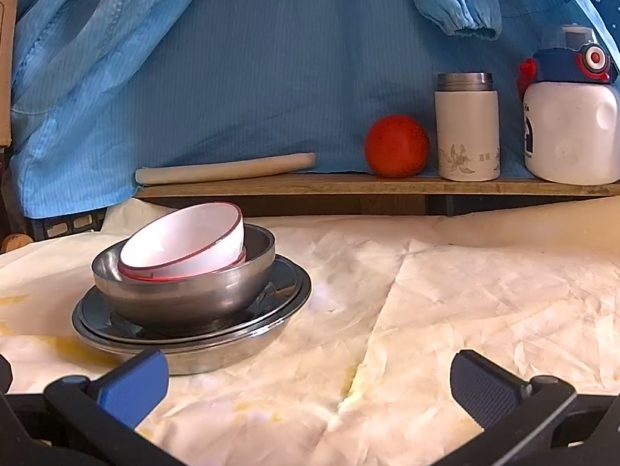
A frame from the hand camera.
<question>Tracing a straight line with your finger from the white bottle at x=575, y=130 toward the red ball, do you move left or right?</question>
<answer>left</answer>
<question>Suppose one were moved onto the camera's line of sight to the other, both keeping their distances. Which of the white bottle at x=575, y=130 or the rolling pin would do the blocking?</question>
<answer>the white bottle</answer>
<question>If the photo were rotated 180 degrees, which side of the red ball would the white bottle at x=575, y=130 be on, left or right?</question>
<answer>left</answer>
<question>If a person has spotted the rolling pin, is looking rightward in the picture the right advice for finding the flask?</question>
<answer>yes</answer>
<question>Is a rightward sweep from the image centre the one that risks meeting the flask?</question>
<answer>yes</answer>
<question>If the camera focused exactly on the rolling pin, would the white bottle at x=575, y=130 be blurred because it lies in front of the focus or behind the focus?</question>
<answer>in front of the focus</answer>
